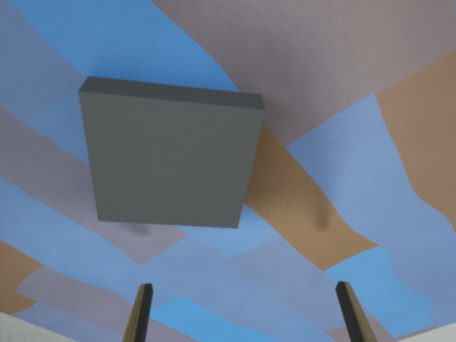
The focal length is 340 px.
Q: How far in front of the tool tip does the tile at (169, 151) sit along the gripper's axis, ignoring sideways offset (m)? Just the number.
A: 0.011
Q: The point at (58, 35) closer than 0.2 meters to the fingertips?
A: yes
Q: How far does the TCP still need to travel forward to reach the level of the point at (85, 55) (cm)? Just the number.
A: 2.0
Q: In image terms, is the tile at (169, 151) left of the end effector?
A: yes
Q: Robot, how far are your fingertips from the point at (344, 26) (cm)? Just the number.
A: 9.4
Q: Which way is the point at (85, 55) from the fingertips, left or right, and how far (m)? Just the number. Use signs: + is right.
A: -0.045
